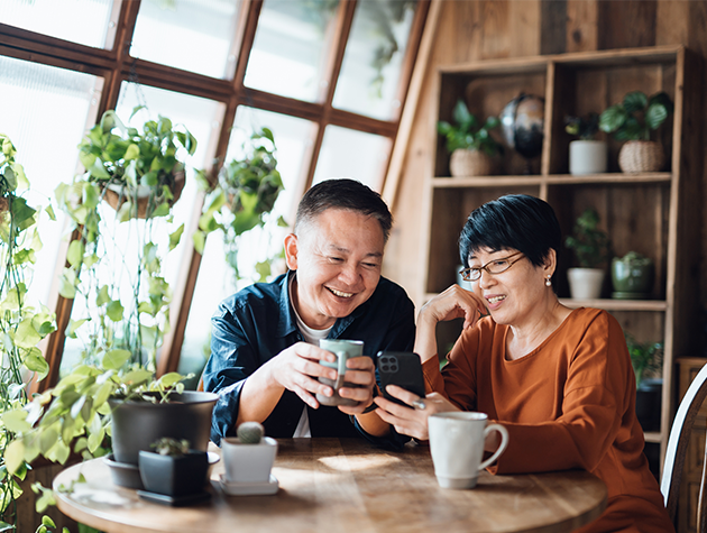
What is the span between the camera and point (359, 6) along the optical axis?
3684 mm

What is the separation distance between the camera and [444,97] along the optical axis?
3734 mm

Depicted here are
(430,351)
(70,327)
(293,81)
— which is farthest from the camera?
(293,81)

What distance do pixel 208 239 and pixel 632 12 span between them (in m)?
2.43

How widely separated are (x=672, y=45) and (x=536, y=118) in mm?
695

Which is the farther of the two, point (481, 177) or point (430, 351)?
point (481, 177)

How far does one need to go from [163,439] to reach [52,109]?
6.89 feet

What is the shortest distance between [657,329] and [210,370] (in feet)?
8.28

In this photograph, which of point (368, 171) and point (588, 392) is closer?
point (588, 392)

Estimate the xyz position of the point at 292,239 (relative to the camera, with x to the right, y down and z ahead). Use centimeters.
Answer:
(-16, -7, 177)

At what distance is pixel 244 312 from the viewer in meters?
1.76

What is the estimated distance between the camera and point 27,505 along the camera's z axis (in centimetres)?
276

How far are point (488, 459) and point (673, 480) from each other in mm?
673

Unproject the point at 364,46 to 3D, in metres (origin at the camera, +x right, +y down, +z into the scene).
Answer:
(0.06, -1.26, 3.82)

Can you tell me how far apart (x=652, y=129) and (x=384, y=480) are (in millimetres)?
2789

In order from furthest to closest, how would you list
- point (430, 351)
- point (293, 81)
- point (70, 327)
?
point (293, 81) → point (430, 351) → point (70, 327)

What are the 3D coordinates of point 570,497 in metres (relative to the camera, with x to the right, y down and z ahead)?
(0.36, 0.38, 1.11)

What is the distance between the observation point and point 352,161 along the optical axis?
4031mm

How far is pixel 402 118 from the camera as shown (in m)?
4.13

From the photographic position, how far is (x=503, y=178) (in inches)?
137

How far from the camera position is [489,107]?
3.84 metres

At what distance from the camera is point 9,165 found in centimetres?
184

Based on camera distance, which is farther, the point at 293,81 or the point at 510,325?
the point at 293,81
